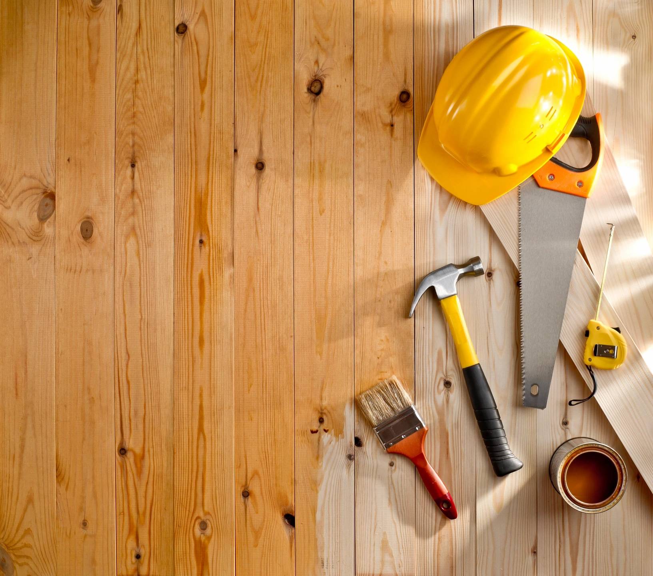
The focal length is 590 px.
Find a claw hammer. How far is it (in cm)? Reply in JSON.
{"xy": [471, 360], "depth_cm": 88.8}
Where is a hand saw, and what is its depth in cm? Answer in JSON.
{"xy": [550, 255], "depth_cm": 88.9}
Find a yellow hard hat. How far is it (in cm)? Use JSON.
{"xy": [501, 112], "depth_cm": 80.9}
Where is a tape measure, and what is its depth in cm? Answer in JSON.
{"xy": [603, 337], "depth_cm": 87.3}
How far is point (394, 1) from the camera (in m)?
0.924
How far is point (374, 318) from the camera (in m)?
0.925
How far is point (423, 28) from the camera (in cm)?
92.1
